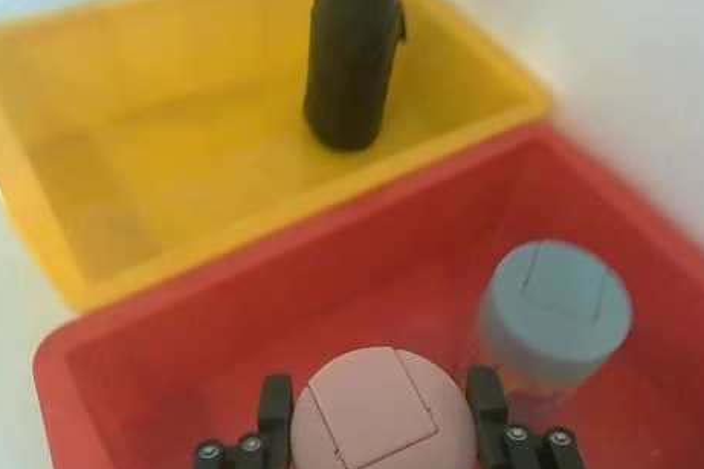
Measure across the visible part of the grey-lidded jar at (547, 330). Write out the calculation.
Physical size ~ 4.6 cm
Endpoints: (493, 276), (591, 374)
Size in the image = sqrt((591 - 493)**2 + (374 - 276)**2) = 139 px
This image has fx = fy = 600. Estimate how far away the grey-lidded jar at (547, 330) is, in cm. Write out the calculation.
Distance = focal length * physical size / size in the image = 600 * 4.6 / 139 = 19.9 cm
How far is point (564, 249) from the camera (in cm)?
21.6
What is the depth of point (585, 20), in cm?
26.4
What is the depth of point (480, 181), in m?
0.273
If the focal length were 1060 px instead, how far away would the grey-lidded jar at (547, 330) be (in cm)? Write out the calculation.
Distance = focal length * physical size / size in the image = 1060 * 4.6 / 139 = 35.1 cm
